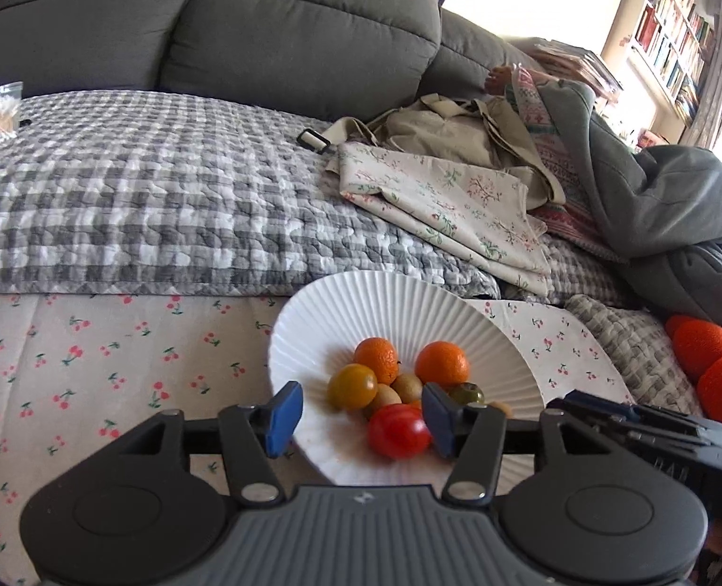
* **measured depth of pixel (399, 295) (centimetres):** 30.6
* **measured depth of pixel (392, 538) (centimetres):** 4.7
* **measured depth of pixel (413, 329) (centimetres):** 29.9
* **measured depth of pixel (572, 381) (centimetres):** 33.8
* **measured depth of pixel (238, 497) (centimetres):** 5.7
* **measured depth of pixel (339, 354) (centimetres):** 25.3
